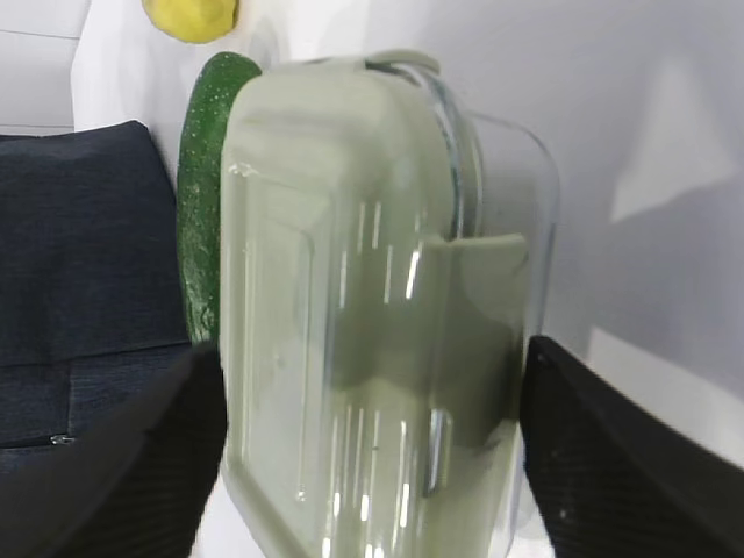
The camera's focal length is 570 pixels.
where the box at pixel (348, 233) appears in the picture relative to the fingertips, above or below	Above.
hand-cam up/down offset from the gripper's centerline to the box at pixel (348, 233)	Up by 34 mm.
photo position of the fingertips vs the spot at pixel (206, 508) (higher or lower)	Higher.
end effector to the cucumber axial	169 mm.
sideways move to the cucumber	Left by 74 mm.
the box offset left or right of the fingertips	Left by 4 mm.
